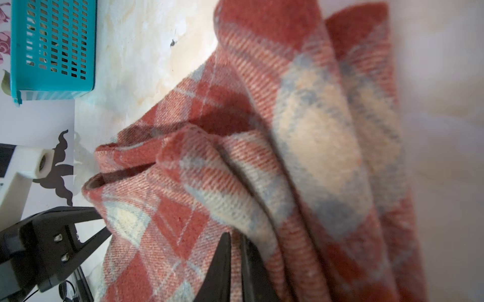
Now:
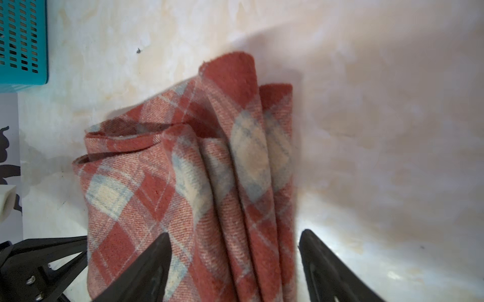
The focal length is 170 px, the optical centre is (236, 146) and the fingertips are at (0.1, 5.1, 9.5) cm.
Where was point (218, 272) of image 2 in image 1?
out of view
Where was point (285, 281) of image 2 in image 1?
out of view
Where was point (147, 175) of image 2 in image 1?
[164, 198]
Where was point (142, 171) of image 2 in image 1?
[154, 195]
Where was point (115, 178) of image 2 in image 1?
[127, 202]
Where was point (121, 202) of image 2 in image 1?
[140, 228]
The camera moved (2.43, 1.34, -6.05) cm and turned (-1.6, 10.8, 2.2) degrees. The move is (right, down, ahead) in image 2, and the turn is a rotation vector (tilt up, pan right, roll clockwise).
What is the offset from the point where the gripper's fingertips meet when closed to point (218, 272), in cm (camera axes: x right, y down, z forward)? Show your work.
Same point in image 1: out of view, so can't triangulate
Depth by eye ≈ 11.0 cm
Right of the camera ≈ -1.2 cm
Down from the camera ≈ 7.7 cm
From the fingertips = (right, down, depth) − fingertips = (-1.2, 7.7, 11.0) − (0.1, 5.1, 9.5) = (-1.3, 2.6, 1.5) cm
Between the fingers? no
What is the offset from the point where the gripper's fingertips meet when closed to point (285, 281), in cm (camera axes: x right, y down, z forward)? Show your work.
Same point in image 1: out of view, so can't triangulate
Depth by eye ≈ 12.3 cm
Right of the camera ≈ 3.6 cm
Down from the camera ≈ 9.2 cm
From the fingertips = (right, down, depth) − fingertips = (3.6, 9.2, 12.3) − (0.1, 5.1, 9.5) = (3.5, 4.1, 2.8) cm
Between the fingers? no
